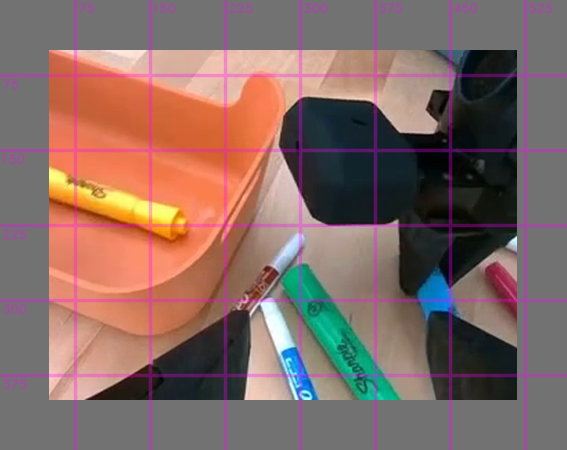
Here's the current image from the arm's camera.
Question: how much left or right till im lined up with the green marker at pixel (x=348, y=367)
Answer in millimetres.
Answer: 18mm to the right

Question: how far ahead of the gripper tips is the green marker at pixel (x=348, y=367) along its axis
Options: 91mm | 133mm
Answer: 91mm

